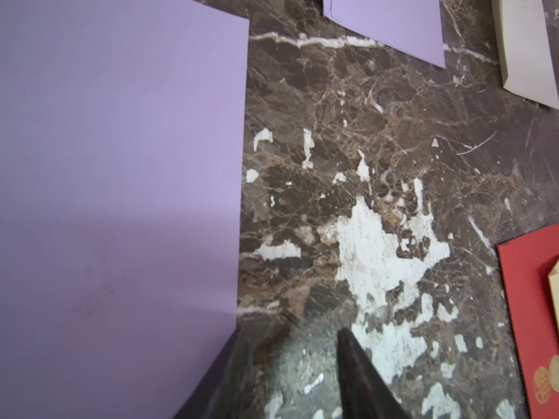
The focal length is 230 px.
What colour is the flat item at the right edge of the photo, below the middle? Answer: Red, with some gold
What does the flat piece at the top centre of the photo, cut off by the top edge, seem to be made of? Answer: Paper or thin card
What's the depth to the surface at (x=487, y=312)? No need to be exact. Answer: 164 millimetres
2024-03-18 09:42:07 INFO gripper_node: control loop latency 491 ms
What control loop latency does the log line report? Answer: The log line reports a control loop latency of 491 ms.
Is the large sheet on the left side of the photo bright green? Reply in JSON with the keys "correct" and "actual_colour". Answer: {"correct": false, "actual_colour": "light purple"}
